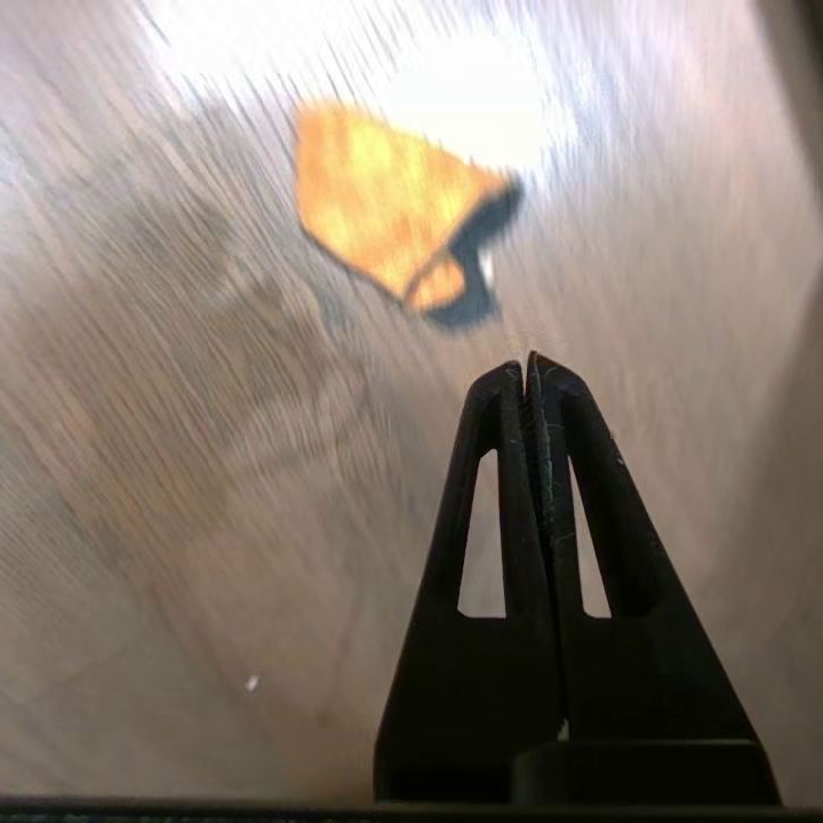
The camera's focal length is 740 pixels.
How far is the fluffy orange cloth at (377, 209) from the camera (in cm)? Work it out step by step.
True size ≈ 9.5 cm
Endpoints: (353, 267), (410, 134)
Size in pixels = √((410 − 353)² + (267 − 134)²) = 145 px
Distance = focal length × true size ÷ size in pixels = 740 × 9.5 ÷ 145 = 48.5 cm
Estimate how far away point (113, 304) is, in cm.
50.1
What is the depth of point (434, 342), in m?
0.543
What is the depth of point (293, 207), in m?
0.501
